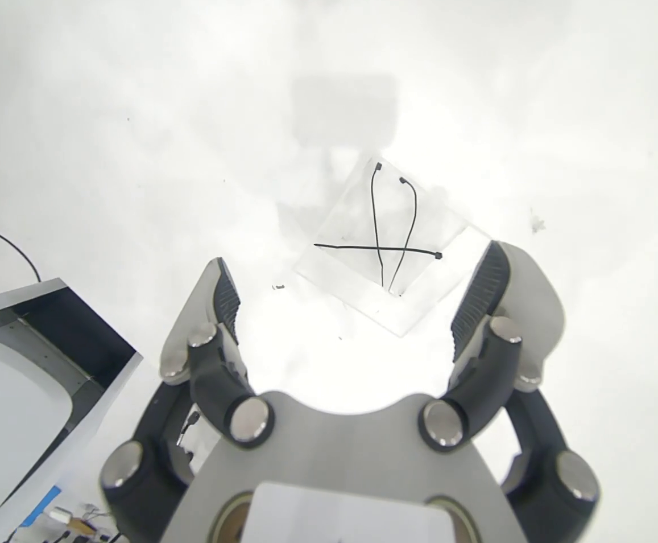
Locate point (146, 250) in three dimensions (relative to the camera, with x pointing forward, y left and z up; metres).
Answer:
(0.241, 0.163, 0.022)

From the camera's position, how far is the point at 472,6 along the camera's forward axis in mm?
112

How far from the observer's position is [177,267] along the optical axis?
0.24 meters

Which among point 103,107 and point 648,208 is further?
point 103,107

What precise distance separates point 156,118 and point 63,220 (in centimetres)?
14.3

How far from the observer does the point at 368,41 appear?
129 millimetres

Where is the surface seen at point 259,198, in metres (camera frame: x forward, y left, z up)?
(0.193, 0.052, 0.057)

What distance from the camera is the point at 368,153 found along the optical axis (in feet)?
0.53

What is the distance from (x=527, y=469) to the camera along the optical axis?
0.218 feet

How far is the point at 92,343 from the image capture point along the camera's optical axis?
568mm

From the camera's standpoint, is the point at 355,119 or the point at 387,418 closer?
the point at 387,418

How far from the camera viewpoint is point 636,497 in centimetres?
27.2

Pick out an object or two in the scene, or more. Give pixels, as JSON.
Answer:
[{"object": "clear square", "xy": [435, 279]}]

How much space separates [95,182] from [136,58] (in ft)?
0.35

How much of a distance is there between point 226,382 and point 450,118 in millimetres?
173

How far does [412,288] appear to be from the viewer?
205mm

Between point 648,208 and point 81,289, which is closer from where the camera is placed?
point 648,208

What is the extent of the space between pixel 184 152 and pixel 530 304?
0.737 ft
